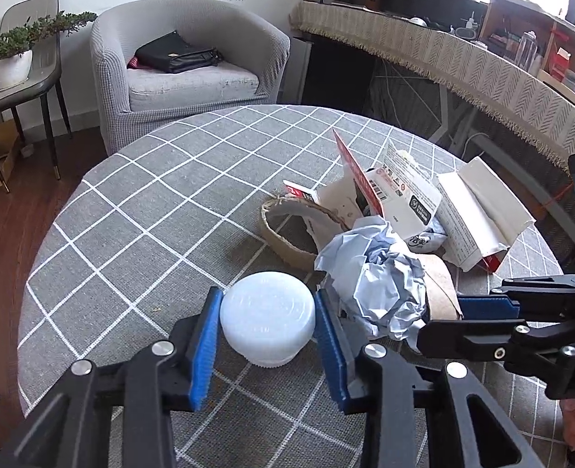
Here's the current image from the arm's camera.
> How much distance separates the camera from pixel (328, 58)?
1289 mm
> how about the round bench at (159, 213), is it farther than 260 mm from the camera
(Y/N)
N
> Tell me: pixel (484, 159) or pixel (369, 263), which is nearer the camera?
pixel (369, 263)
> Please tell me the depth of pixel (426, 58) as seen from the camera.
747 mm
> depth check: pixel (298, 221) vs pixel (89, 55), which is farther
pixel (89, 55)
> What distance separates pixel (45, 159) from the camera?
966 mm
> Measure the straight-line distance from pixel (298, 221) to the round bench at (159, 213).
93 mm
